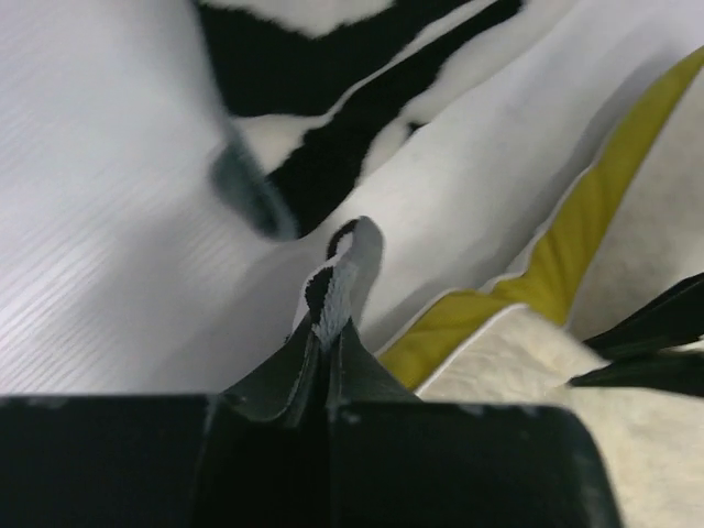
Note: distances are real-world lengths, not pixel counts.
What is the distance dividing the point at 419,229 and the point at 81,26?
0.191m

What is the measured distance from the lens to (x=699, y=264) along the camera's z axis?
234 mm

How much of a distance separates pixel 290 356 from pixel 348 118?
5.62 inches

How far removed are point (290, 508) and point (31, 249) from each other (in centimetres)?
17.0

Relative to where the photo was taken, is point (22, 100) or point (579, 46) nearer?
point (22, 100)

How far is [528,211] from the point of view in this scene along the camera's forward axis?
0.296 m

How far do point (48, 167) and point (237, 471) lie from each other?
188 millimetres

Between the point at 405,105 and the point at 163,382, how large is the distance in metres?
0.172

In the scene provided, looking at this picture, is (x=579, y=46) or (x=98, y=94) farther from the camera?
(x=579, y=46)

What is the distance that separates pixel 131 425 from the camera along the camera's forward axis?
0.032 meters

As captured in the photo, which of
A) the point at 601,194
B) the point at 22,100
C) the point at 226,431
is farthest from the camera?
the point at 601,194

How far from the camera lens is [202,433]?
0.108 feet

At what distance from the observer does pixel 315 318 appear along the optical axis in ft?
0.430

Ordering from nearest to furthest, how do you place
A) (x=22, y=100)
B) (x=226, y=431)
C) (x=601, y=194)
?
(x=226, y=431) → (x=22, y=100) → (x=601, y=194)

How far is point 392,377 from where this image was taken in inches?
3.46

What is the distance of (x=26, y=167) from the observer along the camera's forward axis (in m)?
0.175

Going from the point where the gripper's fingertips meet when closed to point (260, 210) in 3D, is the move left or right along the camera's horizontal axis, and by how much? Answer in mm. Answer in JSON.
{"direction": "left", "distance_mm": 38}

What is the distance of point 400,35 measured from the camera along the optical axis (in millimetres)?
165

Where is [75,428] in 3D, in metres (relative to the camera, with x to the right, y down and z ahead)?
(-0.020, 0.012, 0.032)

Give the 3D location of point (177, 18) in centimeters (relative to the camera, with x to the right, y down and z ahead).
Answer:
(-7.9, -11.5, 19.6)

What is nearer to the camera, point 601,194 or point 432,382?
point 432,382

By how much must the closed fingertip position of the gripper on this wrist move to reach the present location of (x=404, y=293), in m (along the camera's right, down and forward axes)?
(0.037, -0.003, 0.106)

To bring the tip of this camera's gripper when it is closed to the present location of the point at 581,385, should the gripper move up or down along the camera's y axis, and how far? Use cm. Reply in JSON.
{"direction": "down", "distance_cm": 4.0}

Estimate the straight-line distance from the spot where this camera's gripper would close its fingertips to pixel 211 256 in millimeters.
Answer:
88

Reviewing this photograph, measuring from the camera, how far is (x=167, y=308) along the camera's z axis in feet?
0.657

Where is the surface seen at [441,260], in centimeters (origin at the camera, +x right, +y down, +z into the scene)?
(5.7, -0.5, 26.6)
